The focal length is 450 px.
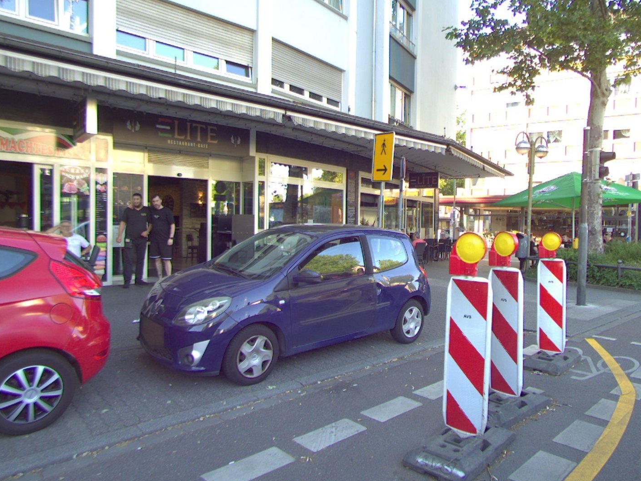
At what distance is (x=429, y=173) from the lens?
666 inches

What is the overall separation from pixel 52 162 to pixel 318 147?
21.0 ft

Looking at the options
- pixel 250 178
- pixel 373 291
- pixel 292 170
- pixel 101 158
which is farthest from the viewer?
pixel 292 170

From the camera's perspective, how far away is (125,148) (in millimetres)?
9793

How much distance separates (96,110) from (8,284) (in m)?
5.04

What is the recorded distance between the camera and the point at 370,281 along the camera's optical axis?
528 cm

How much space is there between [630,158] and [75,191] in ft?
105

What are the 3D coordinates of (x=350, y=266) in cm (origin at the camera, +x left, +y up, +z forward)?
(-38, -31, 564)

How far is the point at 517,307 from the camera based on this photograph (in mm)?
8116

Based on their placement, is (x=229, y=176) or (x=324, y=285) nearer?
(x=324, y=285)

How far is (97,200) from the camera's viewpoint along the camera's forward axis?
8.84 m

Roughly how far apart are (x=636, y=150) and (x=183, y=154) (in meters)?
29.9

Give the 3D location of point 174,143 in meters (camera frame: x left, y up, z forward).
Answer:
(3.07, 1.98, 9.63)

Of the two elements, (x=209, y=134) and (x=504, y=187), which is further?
(x=504, y=187)

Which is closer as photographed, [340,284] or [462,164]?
[340,284]

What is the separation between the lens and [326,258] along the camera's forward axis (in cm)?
676

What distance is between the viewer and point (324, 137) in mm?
11477

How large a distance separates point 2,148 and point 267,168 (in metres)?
5.18

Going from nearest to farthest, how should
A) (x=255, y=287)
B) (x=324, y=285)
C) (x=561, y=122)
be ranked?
(x=255, y=287)
(x=324, y=285)
(x=561, y=122)

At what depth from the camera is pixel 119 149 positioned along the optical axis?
9717 millimetres

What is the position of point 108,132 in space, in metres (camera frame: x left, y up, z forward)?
(4.08, 2.00, 8.91)

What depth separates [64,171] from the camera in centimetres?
847

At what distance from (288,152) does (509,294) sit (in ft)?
20.6
